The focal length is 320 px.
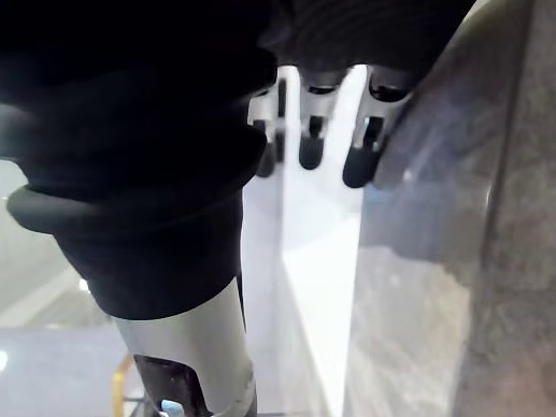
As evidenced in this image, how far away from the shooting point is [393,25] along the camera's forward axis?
0.06 m

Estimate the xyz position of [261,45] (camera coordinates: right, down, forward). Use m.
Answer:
(-0.002, -0.026, 0.052)

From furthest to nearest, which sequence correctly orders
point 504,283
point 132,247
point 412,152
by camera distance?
point 412,152
point 504,283
point 132,247

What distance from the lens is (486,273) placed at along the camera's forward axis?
0.08m

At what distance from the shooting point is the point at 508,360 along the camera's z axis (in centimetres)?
8.7

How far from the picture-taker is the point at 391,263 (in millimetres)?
126

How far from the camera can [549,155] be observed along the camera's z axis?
0.07 m

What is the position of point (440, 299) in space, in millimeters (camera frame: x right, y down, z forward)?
(49, 27, 95)

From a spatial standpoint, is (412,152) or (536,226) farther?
(412,152)

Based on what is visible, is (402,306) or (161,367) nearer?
(161,367)

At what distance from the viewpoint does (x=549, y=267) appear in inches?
3.16

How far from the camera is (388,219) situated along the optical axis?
13.0cm

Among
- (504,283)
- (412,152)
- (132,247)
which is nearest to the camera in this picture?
(132,247)

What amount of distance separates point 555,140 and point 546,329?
0.168 feet

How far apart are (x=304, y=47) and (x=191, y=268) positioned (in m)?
0.05

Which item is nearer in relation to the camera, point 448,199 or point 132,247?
point 132,247

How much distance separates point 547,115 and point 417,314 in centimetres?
7.0

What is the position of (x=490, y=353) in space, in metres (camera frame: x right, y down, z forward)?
(0.058, 0.039, 0.086)

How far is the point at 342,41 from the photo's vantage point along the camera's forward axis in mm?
65

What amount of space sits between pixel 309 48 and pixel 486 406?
10.7cm

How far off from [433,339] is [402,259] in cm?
2.9

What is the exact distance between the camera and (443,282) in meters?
0.09

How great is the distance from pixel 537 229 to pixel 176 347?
92mm
